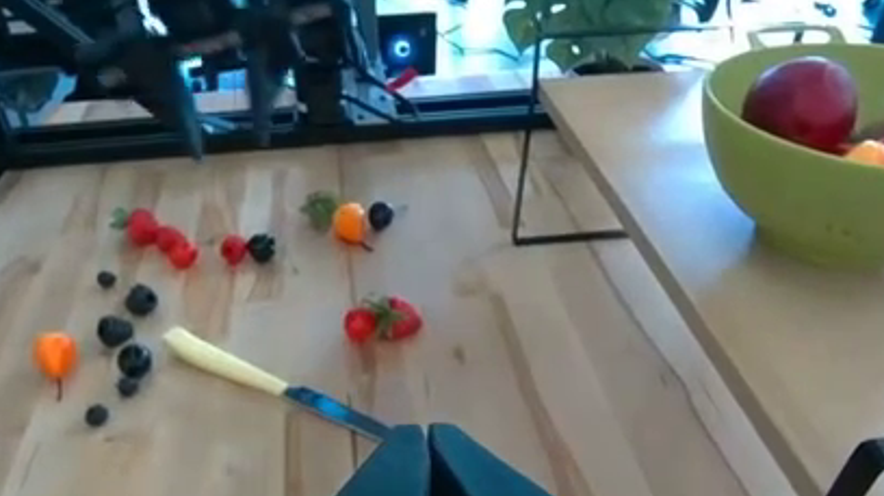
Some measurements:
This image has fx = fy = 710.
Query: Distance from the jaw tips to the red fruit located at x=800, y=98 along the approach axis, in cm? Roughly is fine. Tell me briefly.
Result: 24 cm more.
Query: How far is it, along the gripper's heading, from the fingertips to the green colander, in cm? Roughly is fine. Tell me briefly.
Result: 19 cm in the pointing direction.
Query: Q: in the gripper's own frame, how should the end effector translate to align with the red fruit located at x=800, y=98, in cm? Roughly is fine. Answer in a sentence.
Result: That's 18 cm to the right and 5 cm up.
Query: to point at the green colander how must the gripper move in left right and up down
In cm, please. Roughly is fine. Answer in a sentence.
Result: Move the gripper 18 cm to the right and 0 cm up.
